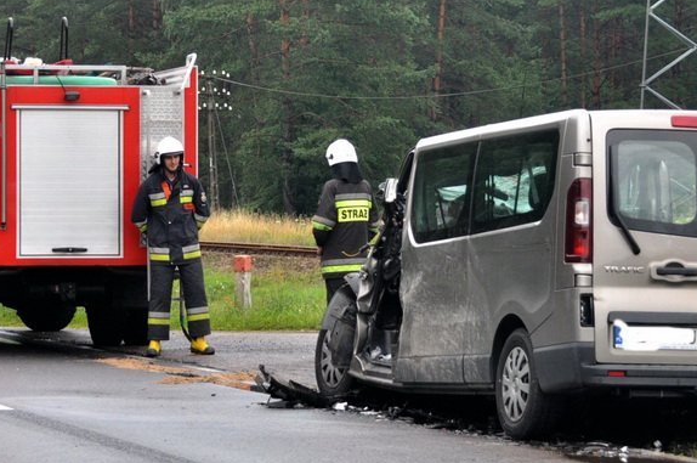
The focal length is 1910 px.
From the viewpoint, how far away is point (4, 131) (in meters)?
19.4

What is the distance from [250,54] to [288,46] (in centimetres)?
182

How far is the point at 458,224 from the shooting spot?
12.8 meters

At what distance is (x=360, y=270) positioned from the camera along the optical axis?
14.5m

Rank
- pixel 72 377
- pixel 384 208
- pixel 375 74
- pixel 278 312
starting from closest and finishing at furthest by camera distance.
pixel 384 208 → pixel 72 377 → pixel 278 312 → pixel 375 74

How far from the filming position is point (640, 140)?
37.0ft

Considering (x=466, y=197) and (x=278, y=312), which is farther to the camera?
(x=278, y=312)

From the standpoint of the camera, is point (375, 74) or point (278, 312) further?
point (375, 74)

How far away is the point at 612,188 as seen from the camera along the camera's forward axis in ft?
36.7

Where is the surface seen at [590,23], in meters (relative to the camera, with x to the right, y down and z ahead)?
(9.89, -8.47, 77.97)

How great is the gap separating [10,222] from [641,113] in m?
9.59

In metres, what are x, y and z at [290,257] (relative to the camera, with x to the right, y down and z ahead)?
(-1.10, 0.49, 36.51)

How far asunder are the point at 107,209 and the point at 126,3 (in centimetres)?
5285

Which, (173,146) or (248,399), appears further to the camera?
(173,146)

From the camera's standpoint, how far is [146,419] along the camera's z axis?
43.2ft

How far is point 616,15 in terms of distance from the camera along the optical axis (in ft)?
238

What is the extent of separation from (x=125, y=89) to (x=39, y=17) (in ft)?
177

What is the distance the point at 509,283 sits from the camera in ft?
39.4

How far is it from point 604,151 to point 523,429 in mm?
1832

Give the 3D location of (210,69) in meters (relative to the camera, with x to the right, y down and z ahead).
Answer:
(-4.72, -5.53, 65.55)

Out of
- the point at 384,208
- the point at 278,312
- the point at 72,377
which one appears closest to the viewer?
the point at 384,208

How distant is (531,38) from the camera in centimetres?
7654

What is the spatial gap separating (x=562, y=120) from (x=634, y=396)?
170 centimetres
